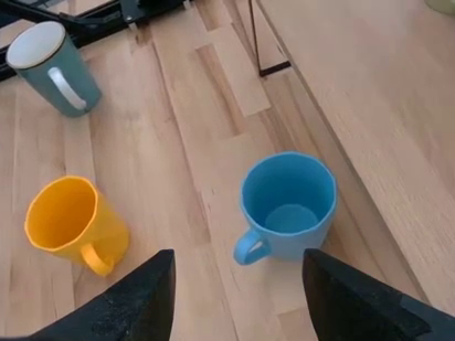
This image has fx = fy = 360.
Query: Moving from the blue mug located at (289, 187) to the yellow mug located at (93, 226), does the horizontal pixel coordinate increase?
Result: no
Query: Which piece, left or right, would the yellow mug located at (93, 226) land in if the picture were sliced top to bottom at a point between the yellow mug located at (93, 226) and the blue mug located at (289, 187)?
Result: left
